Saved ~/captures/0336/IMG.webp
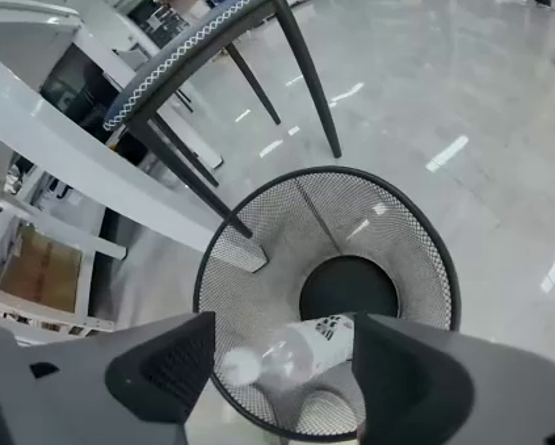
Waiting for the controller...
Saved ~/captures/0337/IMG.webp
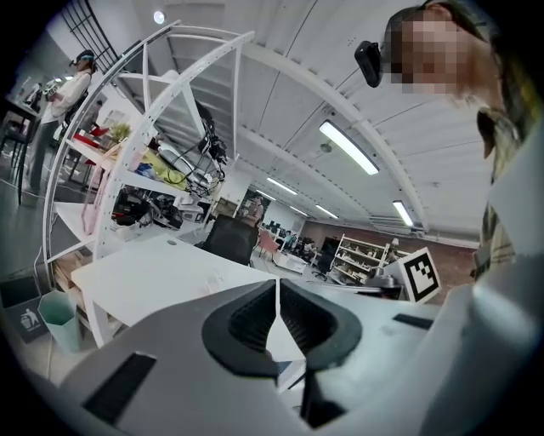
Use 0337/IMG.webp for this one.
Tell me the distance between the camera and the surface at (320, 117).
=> Measured from the camera, the surface at (320, 117) is 65.2 inches away.
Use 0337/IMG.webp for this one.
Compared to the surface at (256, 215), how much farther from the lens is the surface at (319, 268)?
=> Relative to the camera, the surface at (319, 268) is deeper than the surface at (256, 215) by 80.6 inches.
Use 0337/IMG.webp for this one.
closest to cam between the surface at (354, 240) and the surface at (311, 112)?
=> Comparing the surface at (354, 240) and the surface at (311, 112), the smaller distance from the camera belongs to the surface at (311, 112).
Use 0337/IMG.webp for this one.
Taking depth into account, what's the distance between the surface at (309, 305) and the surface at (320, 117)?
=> Taking depth into account, the surface at (309, 305) and the surface at (320, 117) are 92.7 inches apart.
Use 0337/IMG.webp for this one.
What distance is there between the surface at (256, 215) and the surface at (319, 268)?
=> The surface at (319, 268) lies at a distance from the surface at (256, 215) of about 140.6 inches.
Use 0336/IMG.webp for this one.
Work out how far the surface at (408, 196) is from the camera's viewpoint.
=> The surface at (408, 196) appears at a camera distance of 15.1 inches.
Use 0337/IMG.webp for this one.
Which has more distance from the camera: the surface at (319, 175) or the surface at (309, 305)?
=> Of the surface at (309, 305) and the surface at (319, 175), the one sitting further away is the surface at (319, 175).
